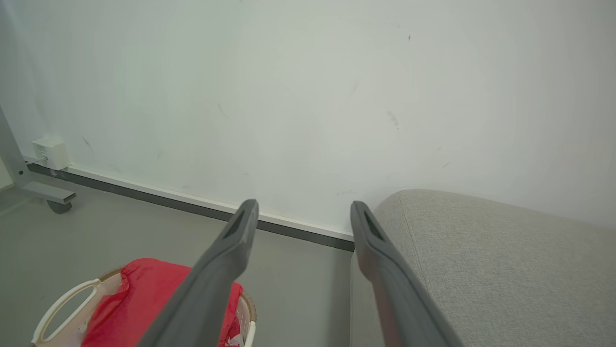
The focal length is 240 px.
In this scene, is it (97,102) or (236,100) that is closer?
(236,100)

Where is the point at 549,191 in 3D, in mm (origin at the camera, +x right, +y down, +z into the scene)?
(603, -3, 554)

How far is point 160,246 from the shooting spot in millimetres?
662

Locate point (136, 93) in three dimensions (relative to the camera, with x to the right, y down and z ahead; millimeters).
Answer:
(-458, -265, 616)

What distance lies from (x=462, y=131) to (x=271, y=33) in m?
0.477

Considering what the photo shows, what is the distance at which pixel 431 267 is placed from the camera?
303mm

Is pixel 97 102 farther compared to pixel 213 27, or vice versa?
pixel 97 102

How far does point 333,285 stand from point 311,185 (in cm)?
28.2

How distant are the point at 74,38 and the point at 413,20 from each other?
0.822 m

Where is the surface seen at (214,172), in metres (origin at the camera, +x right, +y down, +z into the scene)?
(-0.278, -0.060, 0.701)

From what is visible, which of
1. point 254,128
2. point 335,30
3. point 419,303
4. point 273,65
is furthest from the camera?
point 254,128

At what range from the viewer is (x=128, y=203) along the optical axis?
786 millimetres

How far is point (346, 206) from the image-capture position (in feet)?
2.234

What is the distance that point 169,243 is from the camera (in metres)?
0.675

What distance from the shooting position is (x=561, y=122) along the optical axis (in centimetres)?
47.6

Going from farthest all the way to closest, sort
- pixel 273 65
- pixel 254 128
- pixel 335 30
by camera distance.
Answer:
1. pixel 254 128
2. pixel 273 65
3. pixel 335 30

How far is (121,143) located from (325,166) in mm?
628

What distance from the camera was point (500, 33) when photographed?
1.396 ft

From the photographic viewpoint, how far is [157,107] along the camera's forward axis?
62.6 centimetres

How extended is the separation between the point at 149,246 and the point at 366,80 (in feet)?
2.344

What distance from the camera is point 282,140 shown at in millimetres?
615

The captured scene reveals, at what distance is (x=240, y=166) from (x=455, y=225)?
54.4 cm
